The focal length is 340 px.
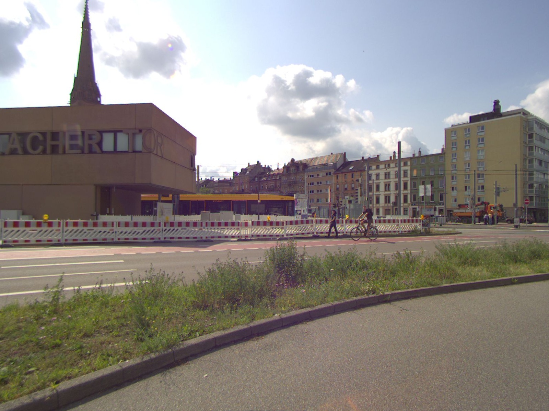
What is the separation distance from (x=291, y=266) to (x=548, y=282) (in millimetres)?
5286

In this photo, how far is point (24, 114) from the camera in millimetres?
20133

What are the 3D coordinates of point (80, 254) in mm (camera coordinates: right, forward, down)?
(-5944, 9996, 1448)

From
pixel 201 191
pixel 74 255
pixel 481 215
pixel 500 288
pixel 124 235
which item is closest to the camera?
pixel 500 288

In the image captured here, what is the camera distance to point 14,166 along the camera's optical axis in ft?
65.8

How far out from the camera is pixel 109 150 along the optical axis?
19.8 metres

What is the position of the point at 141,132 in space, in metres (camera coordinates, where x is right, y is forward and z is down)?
(-7.94, 19.67, -4.16)

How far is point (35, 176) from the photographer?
65.9 feet

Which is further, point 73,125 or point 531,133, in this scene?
point 531,133

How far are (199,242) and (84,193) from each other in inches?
397

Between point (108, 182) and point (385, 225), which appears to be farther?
point (385, 225)

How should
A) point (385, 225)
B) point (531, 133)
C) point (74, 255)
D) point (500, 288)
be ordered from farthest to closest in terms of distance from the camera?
point (531, 133), point (385, 225), point (74, 255), point (500, 288)

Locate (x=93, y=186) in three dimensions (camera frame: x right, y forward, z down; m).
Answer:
(-11.01, 19.87, -1.10)

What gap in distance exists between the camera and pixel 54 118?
20.1 m

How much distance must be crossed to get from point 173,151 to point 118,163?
4657 millimetres

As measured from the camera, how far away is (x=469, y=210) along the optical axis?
52420mm

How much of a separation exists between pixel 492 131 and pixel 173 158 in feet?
266

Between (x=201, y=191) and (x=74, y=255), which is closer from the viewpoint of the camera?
(x=74, y=255)

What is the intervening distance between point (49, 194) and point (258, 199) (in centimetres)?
1510

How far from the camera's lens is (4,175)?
66.1 feet

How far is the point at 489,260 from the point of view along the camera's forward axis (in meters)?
8.65

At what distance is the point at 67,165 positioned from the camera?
19.9 m

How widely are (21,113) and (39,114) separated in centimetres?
126
